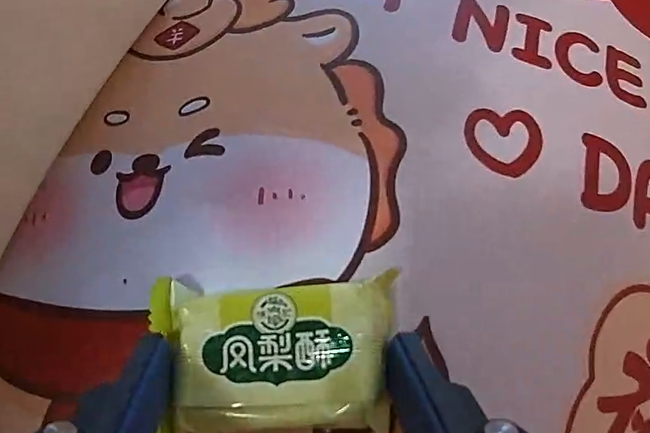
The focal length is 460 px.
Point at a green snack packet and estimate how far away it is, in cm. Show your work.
Pixel: (266, 357)
Opposite edges: (175, 363), (382, 355)
Size in the image = sqrt((382 - 175)^2 + (363 - 355)^2) = 207 px
Actual size ≈ 5.1 cm
Distance = focal length * actual size / size in the image = 460 * 5.1 / 207 = 11.3 cm
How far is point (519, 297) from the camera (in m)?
0.123
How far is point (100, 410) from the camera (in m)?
0.083
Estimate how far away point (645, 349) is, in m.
0.109
